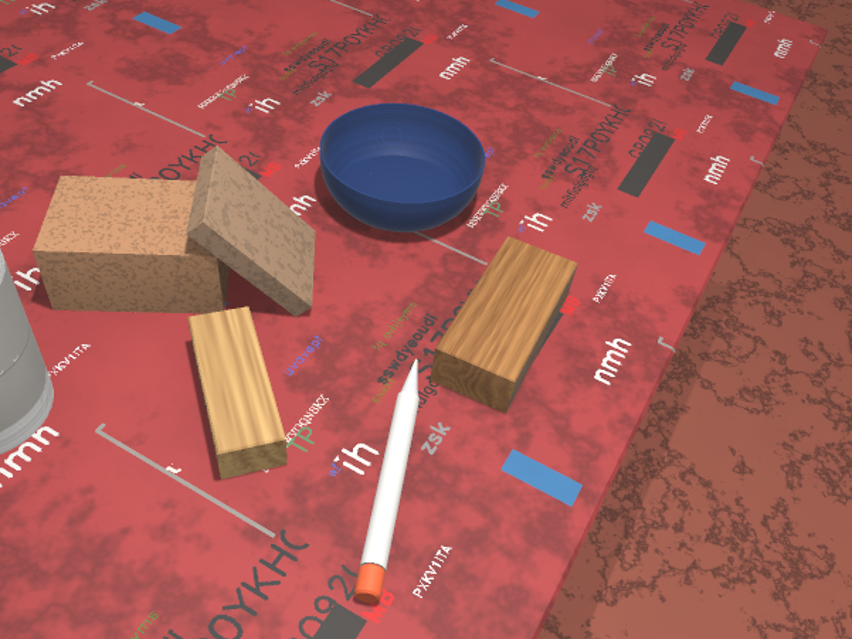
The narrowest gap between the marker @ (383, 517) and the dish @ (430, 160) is 3.7 inches.
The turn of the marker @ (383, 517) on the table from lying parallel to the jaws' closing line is 79 deg.
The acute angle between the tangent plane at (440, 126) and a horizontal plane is 84 deg.
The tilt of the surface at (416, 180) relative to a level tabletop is 0 deg.
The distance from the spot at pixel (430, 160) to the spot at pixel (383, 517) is 10.7 inches.
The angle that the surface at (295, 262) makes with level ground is 48 deg.
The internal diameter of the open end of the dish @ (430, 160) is 3.9 inches.
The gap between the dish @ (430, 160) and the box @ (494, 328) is 1.5 inches.
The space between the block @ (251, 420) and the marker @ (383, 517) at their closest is 1.7 inches.
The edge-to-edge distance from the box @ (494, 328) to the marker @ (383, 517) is 0.3 inches.
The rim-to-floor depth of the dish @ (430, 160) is 1.3 inches.
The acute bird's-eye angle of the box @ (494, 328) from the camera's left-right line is 64 deg.
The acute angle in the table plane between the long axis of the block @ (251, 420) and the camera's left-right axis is 71 deg.
